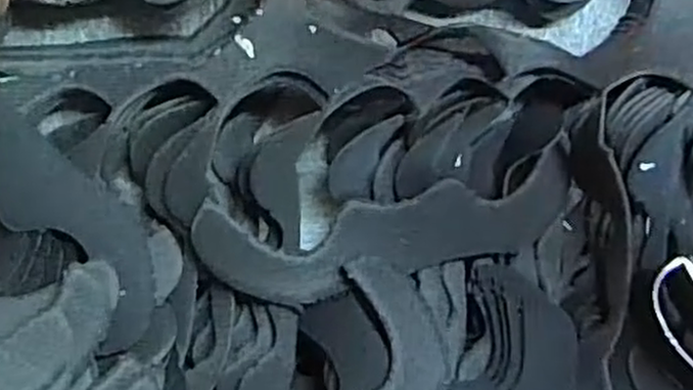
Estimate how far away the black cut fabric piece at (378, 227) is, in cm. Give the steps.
Edges: (200, 262), (568, 192)
True size ≈ 20.7 cm
Size in the image = √((568 - 200)² + (262 - 192)²) = 375 px
Focal length ≈ 760 px
Depth = focal length · true size / size in the image = 760 · 20.7 / 375 = 42.0 cm
